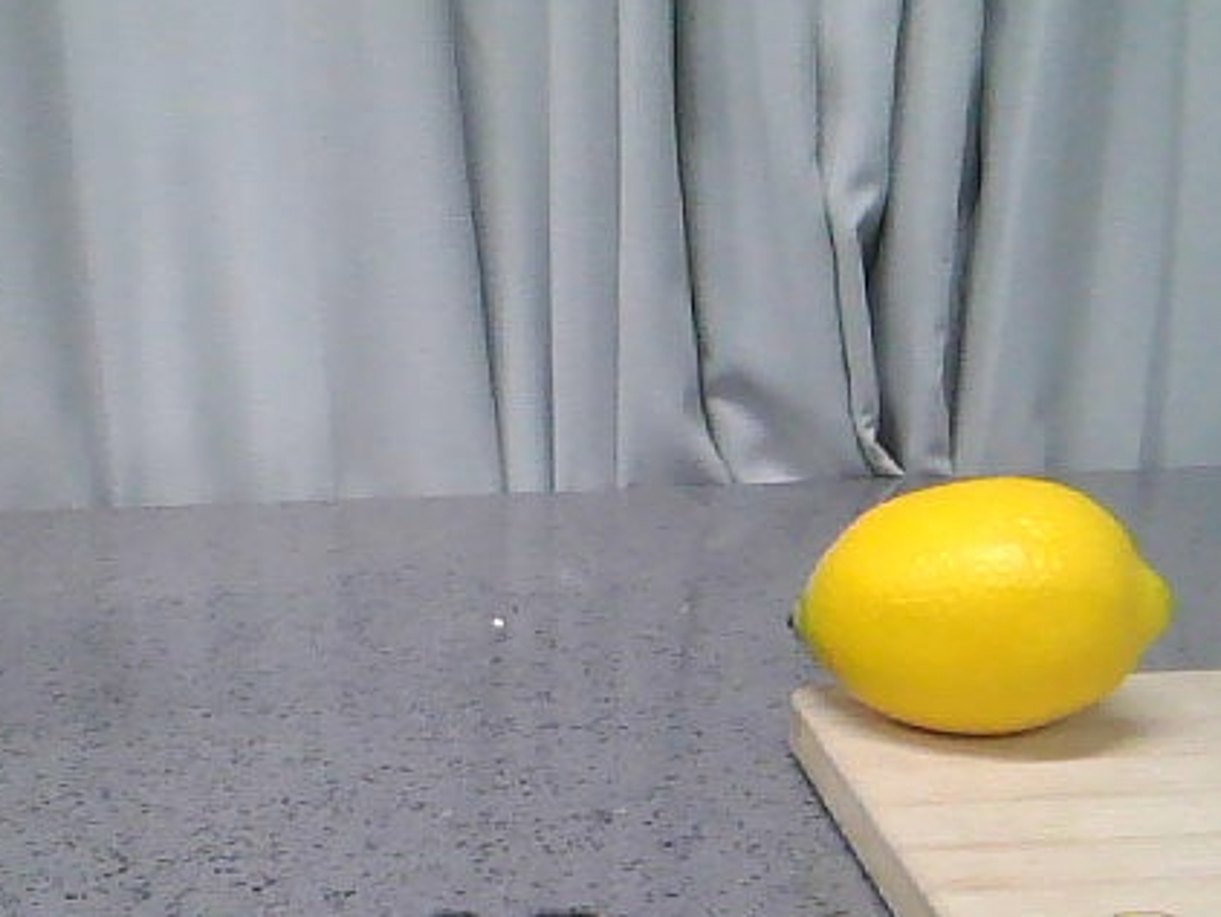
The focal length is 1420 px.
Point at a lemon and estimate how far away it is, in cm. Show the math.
Location: (979, 608)
Endpoints: (878, 711), (1089, 500)
Size in the image = sqrt((1089 - 878)**2 + (711 - 500)**2) = 298 px
Physical size ~ 7.3 cm
Distance = focal length * physical size / size in the image = 1420 * 7.3 / 298 = 34.8 cm
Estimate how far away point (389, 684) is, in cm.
47.5
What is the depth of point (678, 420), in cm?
71.7
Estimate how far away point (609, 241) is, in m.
0.68
